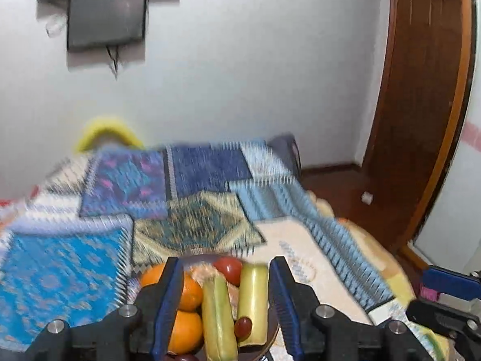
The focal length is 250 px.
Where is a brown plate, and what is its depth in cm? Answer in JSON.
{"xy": [248, 355], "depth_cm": 25.0}
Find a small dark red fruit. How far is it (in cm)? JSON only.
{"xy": [243, 324], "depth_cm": 24.3}
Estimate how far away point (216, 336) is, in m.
0.24
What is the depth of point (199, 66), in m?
1.22
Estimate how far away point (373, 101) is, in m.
1.79
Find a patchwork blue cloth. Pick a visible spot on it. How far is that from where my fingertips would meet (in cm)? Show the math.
Where the fingertips would meet: at (227, 264), depth ~ 13.1 cm
Patchwork blue cloth: at (198, 167), depth ~ 62.8 cm
Ahead = object depth - fingertip depth = 62.8 - 13.1 = 49.7 cm
Right of the fingertips ~ -7.4 cm
Down from the fingertips ~ -11.5 cm
Straight-line distance = sqrt(ahead**2 + right**2 + down**2) = sqrt(49.7**2 + (-7.4)**2 + (-11.5)**2) = 51.5 cm
